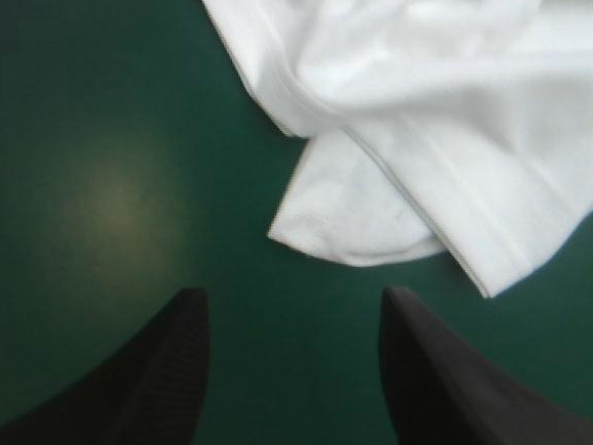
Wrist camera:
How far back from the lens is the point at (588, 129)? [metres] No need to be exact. 0.21
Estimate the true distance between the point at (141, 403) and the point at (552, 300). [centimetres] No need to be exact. 20
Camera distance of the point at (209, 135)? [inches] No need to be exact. 9
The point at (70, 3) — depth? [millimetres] 216
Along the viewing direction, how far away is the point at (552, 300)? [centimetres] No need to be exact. 23
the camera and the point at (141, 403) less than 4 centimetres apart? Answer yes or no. no
